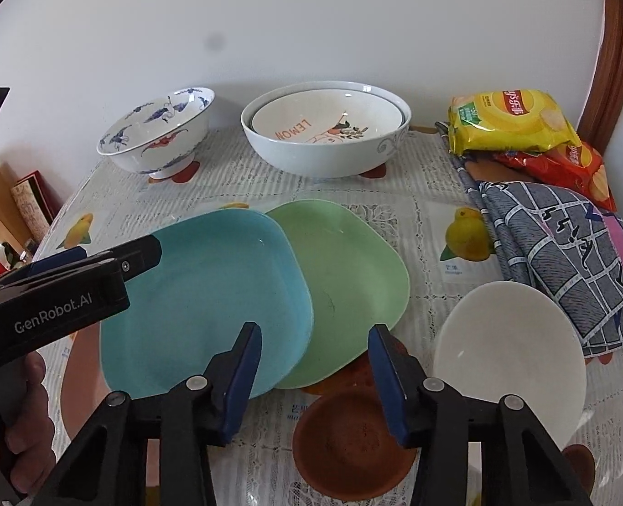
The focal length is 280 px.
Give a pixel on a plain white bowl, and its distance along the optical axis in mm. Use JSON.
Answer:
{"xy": [509, 359], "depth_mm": 163}

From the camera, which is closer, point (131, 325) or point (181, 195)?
point (131, 325)

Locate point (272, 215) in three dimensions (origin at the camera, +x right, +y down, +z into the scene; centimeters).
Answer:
(-3.4, -3.3, 24.3)

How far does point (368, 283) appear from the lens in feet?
0.741

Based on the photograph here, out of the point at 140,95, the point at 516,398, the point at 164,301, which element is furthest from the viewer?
the point at 140,95

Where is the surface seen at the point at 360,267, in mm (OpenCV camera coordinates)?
(41, 12, 236)

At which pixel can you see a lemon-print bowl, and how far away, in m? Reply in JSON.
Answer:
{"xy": [322, 126], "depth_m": 0.363}

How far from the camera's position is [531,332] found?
0.147m

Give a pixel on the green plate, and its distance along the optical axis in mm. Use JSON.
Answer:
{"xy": [354, 277], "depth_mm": 231}

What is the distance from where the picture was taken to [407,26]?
11.26 inches

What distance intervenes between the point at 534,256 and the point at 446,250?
86 millimetres

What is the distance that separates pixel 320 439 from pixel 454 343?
0.320ft

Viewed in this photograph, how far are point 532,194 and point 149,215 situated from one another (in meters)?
0.433

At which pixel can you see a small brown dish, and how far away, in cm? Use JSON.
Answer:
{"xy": [350, 446], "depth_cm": 14.7}

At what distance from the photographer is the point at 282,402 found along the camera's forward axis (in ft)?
0.568

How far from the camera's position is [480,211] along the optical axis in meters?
0.259

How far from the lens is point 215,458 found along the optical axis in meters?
0.147

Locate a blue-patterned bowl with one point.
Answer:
(158, 136)

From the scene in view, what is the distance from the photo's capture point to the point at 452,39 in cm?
28.7

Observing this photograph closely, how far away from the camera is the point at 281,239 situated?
0.605ft

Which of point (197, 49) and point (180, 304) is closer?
point (180, 304)

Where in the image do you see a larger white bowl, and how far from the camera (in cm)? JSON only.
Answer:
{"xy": [331, 154], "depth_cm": 24.5}

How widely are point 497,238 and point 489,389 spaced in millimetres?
144
